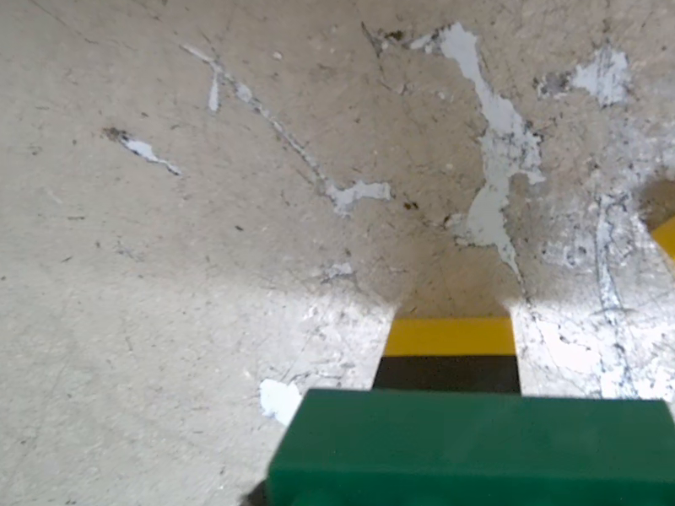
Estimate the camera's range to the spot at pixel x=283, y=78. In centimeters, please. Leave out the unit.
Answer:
14.2
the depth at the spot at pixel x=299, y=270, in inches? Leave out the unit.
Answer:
6.2
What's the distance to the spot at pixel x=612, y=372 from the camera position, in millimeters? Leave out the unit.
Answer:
145
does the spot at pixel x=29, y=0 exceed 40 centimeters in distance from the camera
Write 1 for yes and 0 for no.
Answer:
0
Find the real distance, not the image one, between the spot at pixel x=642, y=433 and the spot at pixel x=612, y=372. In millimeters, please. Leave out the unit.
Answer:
66
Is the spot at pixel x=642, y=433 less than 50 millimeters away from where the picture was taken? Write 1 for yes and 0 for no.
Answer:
0
